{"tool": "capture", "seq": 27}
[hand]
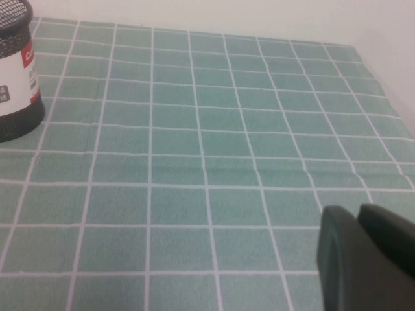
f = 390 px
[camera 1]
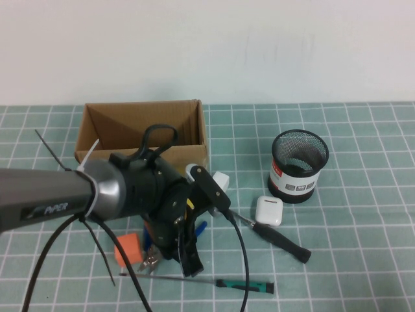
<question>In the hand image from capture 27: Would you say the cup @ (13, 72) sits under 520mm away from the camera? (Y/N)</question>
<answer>Y.</answer>
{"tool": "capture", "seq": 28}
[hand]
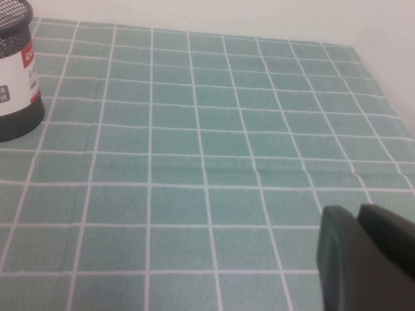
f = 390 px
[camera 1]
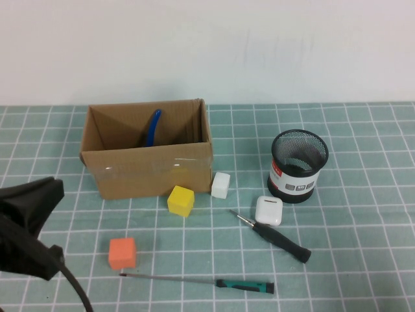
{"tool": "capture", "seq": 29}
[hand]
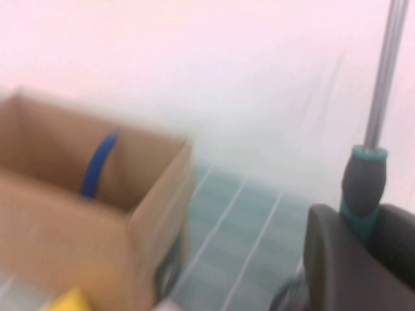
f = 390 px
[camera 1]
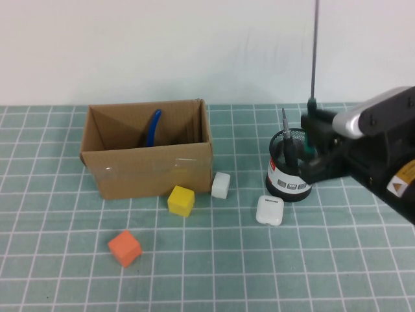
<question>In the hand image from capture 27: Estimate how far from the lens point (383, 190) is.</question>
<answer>426mm.</answer>
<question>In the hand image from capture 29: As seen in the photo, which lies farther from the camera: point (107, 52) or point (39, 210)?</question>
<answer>Point (107, 52).</answer>
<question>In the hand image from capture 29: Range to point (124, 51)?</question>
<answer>542mm.</answer>
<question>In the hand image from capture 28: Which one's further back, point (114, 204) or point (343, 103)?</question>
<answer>Point (343, 103).</answer>
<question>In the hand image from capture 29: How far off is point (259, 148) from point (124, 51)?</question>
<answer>229mm.</answer>
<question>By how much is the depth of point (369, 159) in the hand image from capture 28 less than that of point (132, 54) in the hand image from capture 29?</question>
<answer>71mm.</answer>
